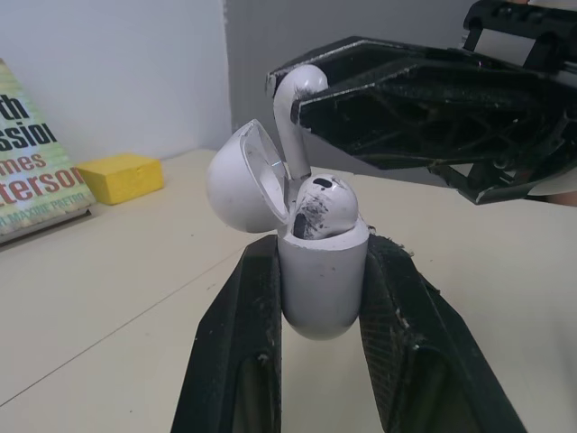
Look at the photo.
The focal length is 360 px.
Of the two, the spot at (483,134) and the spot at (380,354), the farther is the spot at (483,134).
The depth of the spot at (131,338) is 26.1 centimetres.
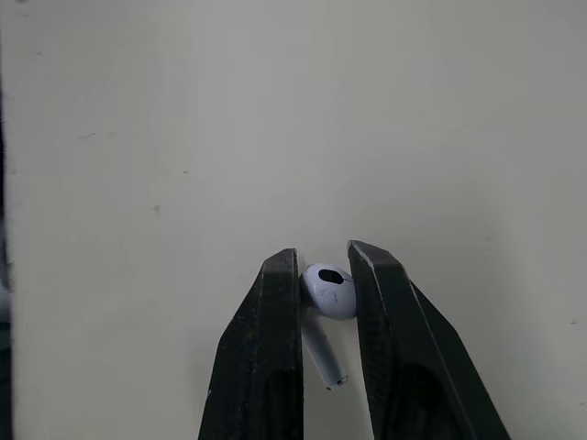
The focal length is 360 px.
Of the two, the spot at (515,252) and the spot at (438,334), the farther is the spot at (515,252).
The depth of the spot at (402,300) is 7.0 centimetres.
